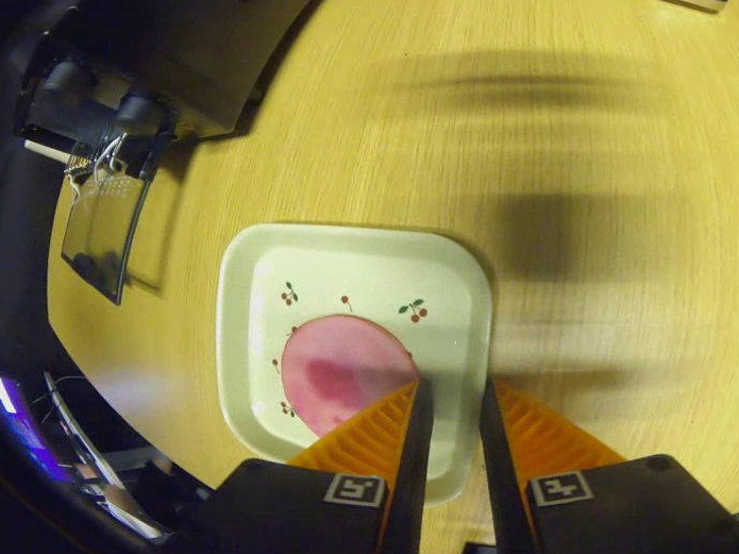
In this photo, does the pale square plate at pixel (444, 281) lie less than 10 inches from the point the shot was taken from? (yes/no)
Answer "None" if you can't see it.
Yes
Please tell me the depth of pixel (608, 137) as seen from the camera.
4.6 inches
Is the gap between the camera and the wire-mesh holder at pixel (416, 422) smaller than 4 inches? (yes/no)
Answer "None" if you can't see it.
None
